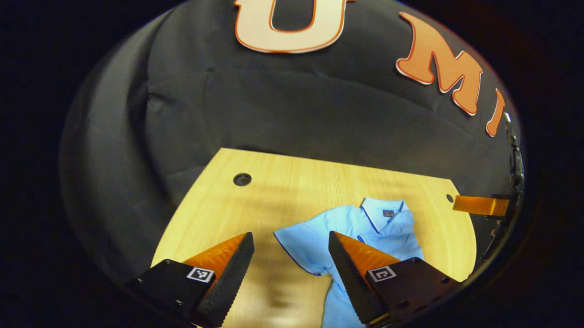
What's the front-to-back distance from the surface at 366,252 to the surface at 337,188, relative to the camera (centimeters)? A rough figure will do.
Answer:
34
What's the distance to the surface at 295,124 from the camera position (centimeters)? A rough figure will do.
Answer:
46
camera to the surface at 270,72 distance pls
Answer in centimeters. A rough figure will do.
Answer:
35
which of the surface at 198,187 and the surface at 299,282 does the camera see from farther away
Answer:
surface at 198,187
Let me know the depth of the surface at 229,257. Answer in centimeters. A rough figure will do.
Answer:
9
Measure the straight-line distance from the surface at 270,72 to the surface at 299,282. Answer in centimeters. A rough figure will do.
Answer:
56
